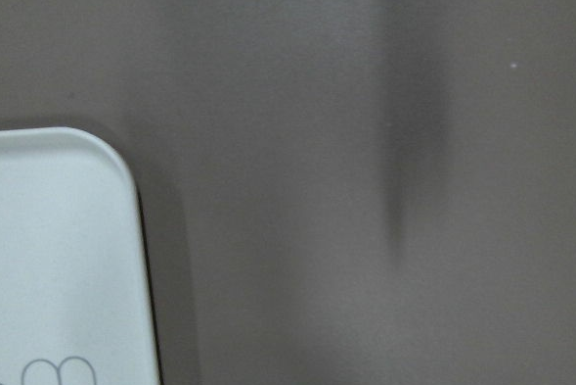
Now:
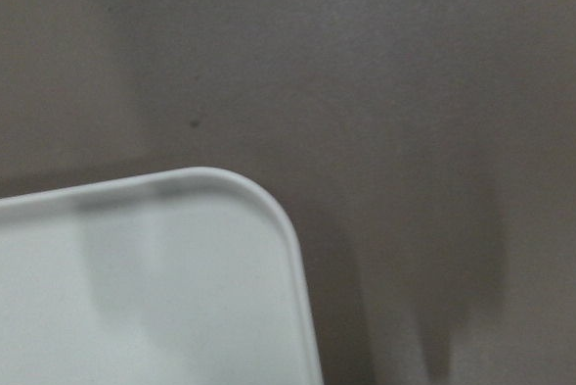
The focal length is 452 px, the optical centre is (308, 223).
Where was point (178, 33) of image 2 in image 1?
[62, 29]
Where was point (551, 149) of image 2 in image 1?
[322, 138]
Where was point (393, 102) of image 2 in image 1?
[214, 94]
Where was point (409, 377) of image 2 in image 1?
[220, 297]
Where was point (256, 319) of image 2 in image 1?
[108, 245]
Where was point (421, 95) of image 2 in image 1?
[234, 91]
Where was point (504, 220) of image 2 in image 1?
[289, 186]
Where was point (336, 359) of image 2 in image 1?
[168, 280]
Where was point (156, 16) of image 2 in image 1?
[47, 15]
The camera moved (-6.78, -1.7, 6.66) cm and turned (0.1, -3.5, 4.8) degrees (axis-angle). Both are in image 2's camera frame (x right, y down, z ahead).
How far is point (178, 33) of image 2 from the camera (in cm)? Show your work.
Same point in image 1: (62, 29)
Lens distortion: small
Corrected for the turn = (62, 29) rotated by (-0.1, 3.5, -4.8) degrees = (82, 55)
Shift in x = 82 - 178 = -96 px
Pixels from centre = 82 - 308 = -226 px
Depth = (focal length * move right - pixels from centre * move ahead) / shift = (452 * (-6.78) - (-226) * 6.66) / (-96) = (-3064.56 - (-1505.16)) / (-96) = -1559.4 / (-96) = 16.2 cm
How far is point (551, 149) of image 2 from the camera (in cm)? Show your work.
Same point in image 1: (322, 138)
Lens distortion: small
Corrected for the turn = (322, 138) rotated by (-0.1, 3.5, -4.8) degrees = (343, 137)
Shift in x = 343 - 551 = -208 px
Pixels from centre = 343 - 308 = 35 px
Depth = (focal length * move right - pixels from centre * move ahead) / shift = (452 * (-6.78) - 35 * 6.66) / (-208) = (-3064.56 - 233.1) / (-208) = -3297.66 / (-208) = 15.9 cm
